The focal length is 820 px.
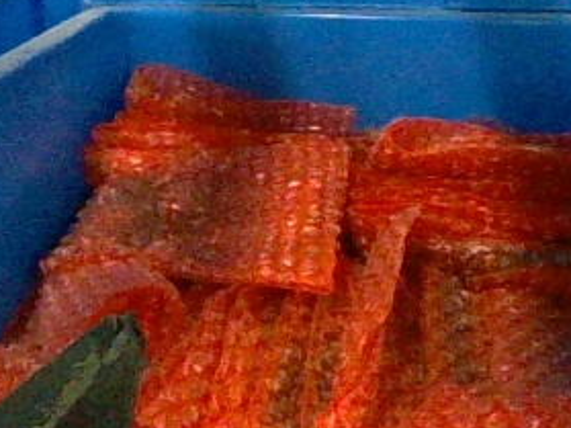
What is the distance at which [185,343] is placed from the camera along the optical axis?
32.6 cm

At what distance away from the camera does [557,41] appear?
1.599ft

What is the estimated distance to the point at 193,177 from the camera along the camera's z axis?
436 mm

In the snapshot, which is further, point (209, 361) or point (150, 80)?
point (150, 80)

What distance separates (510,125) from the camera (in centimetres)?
51.6

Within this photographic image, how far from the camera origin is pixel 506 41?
49.3cm

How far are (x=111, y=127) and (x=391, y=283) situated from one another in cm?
21.2

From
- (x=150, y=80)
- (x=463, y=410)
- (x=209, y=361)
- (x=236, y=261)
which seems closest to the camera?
(x=463, y=410)

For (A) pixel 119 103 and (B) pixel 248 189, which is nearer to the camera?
(B) pixel 248 189

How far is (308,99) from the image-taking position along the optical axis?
52.8 cm

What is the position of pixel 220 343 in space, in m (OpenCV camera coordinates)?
(-0.025, 0.050, 0.334)

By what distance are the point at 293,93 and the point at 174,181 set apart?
12.5cm

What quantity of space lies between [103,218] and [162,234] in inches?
1.45

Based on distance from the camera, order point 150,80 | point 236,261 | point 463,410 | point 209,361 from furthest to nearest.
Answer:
point 150,80
point 236,261
point 209,361
point 463,410

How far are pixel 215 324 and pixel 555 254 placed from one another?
17.5 cm

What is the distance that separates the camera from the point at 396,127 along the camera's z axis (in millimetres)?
426

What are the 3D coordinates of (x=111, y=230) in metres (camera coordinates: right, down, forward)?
(-0.083, 0.007, 0.414)

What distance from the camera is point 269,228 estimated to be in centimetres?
39.0

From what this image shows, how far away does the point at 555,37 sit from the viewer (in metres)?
0.487

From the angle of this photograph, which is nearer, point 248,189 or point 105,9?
point 248,189

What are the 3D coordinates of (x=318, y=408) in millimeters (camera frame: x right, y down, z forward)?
(13, 72, 313)

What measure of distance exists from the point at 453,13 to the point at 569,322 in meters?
0.207

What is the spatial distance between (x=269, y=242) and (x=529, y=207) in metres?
0.138
